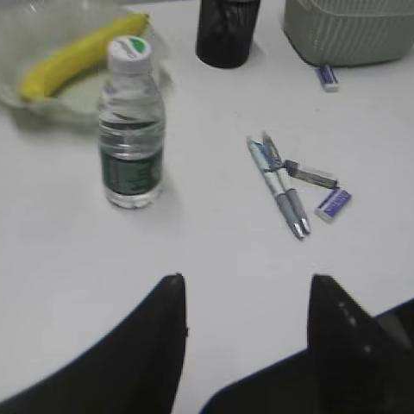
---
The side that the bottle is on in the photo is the left.
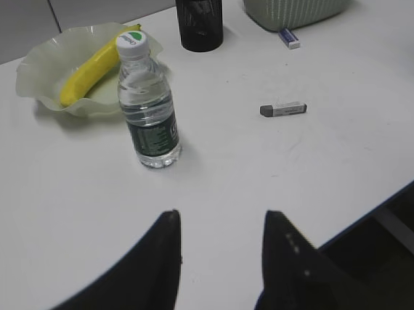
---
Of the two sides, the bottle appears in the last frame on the left.
